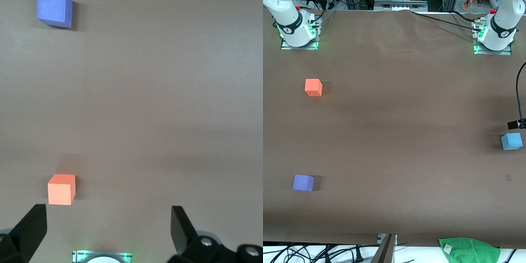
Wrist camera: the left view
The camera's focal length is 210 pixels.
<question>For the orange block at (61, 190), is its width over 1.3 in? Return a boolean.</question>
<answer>true</answer>
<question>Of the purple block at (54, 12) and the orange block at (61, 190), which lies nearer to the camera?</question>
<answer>the purple block</answer>
